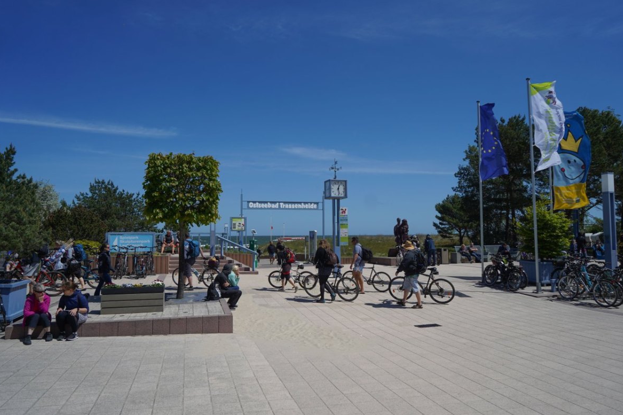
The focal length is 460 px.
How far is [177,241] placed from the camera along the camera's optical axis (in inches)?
933

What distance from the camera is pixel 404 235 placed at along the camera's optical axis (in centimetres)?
2238

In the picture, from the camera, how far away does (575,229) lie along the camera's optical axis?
22.8 m

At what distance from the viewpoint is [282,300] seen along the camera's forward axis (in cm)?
1267

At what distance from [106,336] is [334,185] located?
55.2 feet

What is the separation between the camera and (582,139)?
1553 cm

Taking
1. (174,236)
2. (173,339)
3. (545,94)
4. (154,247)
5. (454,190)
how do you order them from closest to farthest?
(173,339)
(545,94)
(154,247)
(174,236)
(454,190)

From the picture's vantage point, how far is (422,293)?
40.6 ft

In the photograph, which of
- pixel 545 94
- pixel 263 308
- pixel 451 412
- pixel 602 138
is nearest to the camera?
pixel 451 412

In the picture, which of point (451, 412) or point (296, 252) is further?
point (296, 252)

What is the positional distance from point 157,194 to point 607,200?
13.0 metres

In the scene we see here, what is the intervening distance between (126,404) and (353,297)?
8.46m

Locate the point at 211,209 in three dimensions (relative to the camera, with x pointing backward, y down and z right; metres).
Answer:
(-10.97, 0.04, -2.38)

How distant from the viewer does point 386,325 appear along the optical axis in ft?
31.1

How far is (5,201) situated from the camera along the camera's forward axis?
78.7 ft

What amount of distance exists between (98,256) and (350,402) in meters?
9.45

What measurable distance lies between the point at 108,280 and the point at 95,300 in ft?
4.76

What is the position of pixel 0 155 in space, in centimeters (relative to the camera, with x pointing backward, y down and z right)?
(-2684, -304, -1806)

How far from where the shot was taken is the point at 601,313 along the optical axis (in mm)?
10564

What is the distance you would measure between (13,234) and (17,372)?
20483 mm

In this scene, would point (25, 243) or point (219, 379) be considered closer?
point (219, 379)

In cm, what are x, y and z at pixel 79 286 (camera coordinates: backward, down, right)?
(-1497, 255, -753)

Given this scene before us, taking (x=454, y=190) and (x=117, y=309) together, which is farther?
(x=454, y=190)
